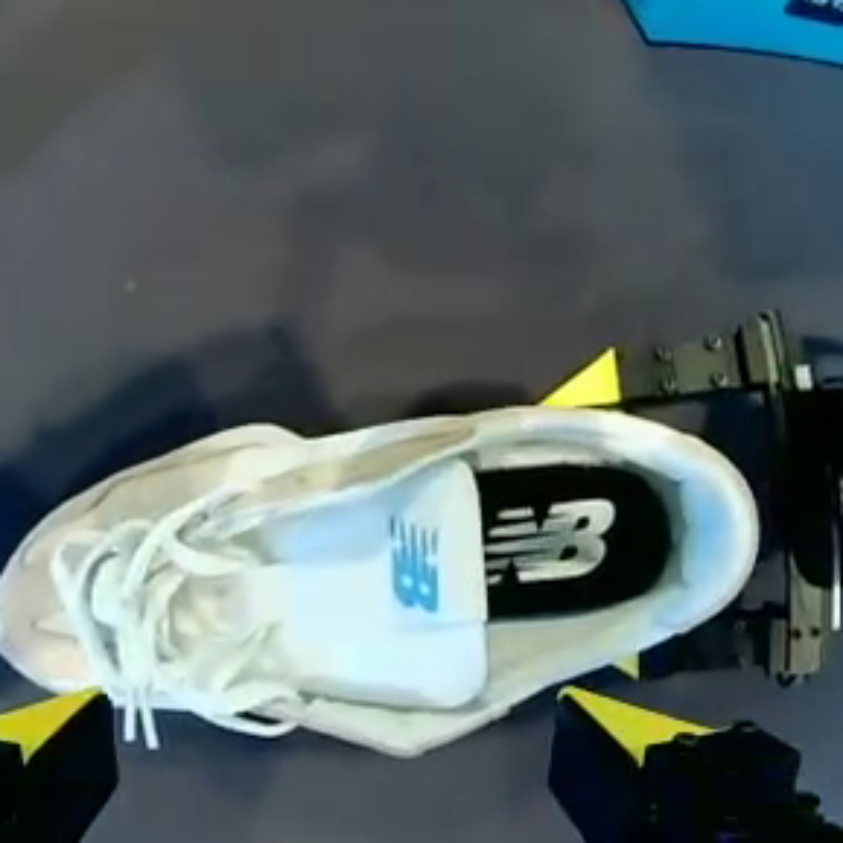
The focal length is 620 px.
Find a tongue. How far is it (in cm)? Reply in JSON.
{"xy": [371, 590], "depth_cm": 16.2}
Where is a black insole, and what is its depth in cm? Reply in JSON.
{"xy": [579, 538], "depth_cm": 21.7}
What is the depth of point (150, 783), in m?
0.28
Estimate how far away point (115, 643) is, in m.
0.19
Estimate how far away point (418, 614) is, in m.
0.15
